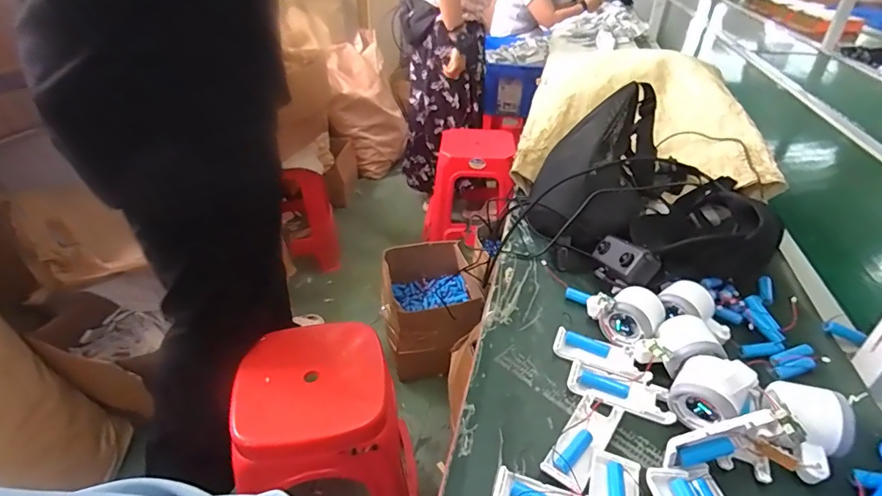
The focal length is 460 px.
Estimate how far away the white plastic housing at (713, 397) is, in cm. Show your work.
Endpoints: (668, 393), (760, 393)
Actual span ≈ 8.8 cm
Apparent span = 760 - 668 = 92 px
Depth = focal length × actual span / apparent span = 460 × 8.8 / 92 = 44.0 cm
